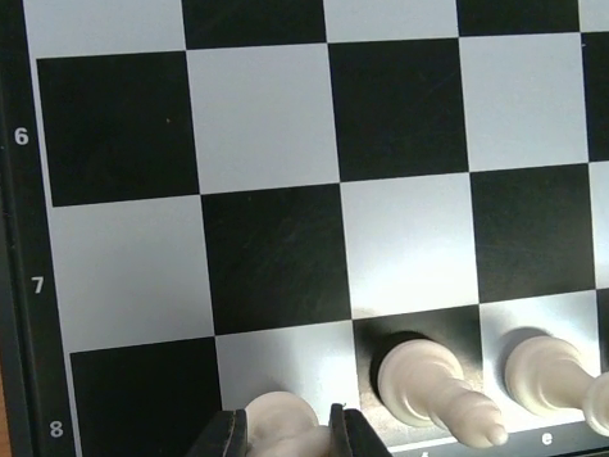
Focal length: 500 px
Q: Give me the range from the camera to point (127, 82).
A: 0.108 meters.
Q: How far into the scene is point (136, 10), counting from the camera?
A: 0.109 meters.
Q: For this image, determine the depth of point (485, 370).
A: 0.121 meters.
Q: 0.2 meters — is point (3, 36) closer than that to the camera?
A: Yes.
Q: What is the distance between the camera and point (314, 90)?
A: 0.115 meters.
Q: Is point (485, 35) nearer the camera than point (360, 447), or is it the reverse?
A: Point (360, 447).
